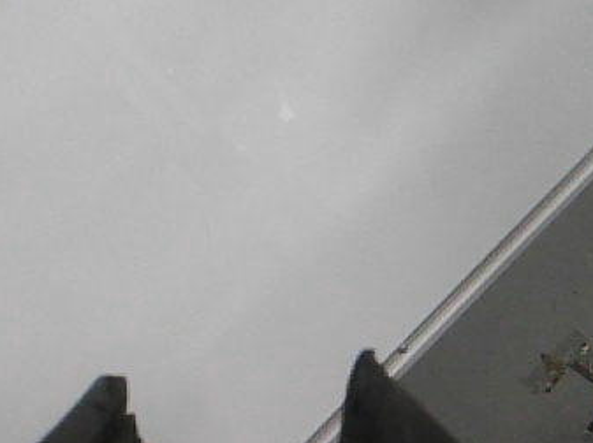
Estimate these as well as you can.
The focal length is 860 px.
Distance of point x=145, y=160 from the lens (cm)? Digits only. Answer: 31.3
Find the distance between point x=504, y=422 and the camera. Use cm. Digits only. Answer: 111.3
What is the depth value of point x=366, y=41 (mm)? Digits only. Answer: 351
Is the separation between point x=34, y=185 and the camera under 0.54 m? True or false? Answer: true
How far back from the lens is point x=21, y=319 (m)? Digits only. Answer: 0.307
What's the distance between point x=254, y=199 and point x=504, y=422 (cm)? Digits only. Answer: 85.7
